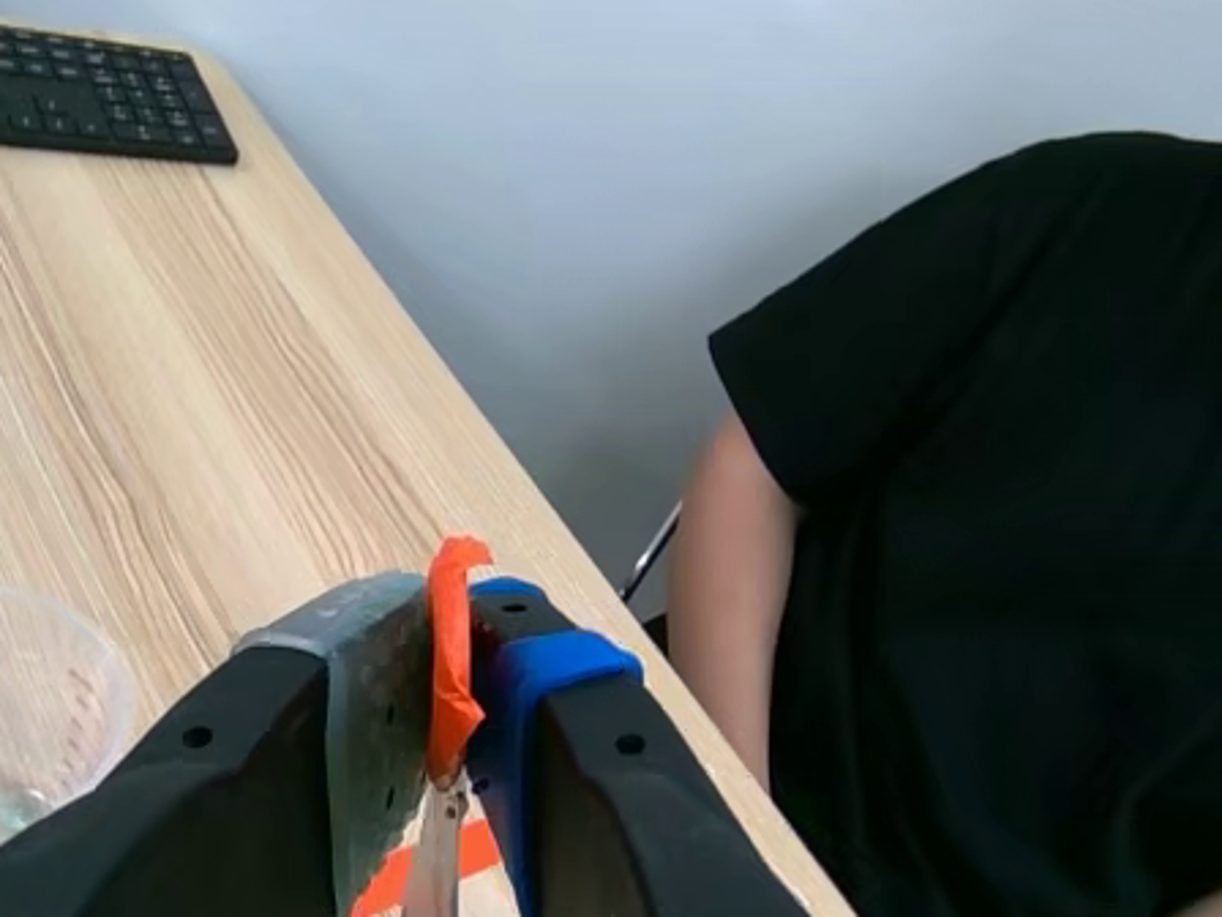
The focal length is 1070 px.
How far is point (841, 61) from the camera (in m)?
0.753
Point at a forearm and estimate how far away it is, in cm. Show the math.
Location: (740, 519)
Edge pixels: (672, 592), (780, 605)
Span in pixels = √((780 − 672)² + (605 − 592)²) = 109 px
Real span ≈ 7.3 cm
Depth = focal length × real span / span in pixels = 1070 × 7.3 / 109 = 71.7 cm
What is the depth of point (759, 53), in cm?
75.4
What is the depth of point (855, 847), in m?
0.663
